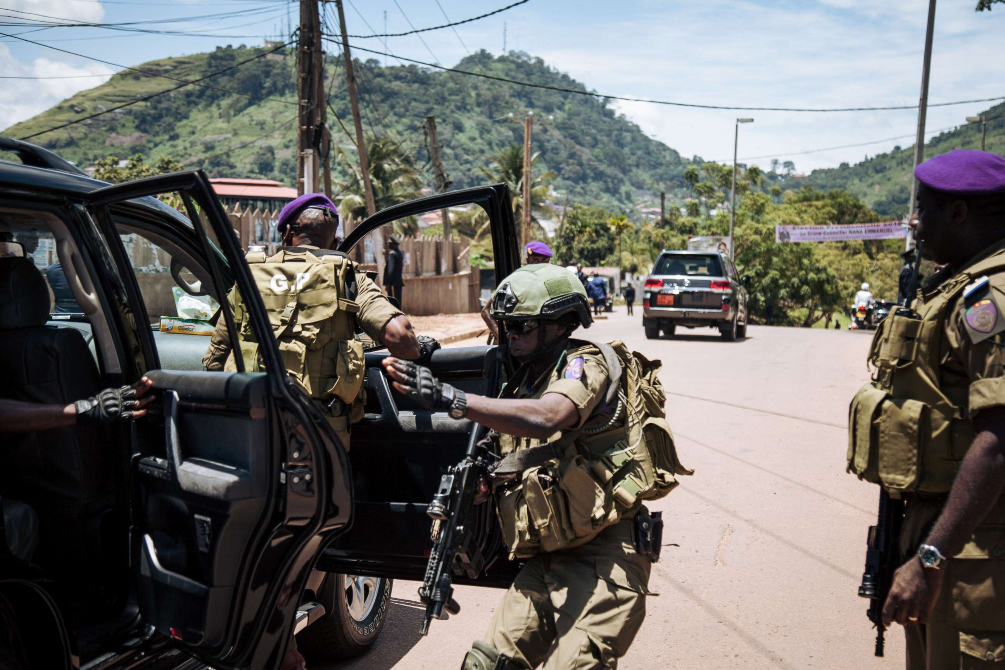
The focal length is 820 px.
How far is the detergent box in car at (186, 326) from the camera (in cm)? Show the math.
Edge pixels: (159, 323), (214, 328)
Real size ≈ 29.5 cm
Size in the image = √((214 - 159)² + (328 - 323)²) = 55 px
Distance from the camera = focal length × real size / size in the image = 820 × 29.5 / 55 = 439.8 cm
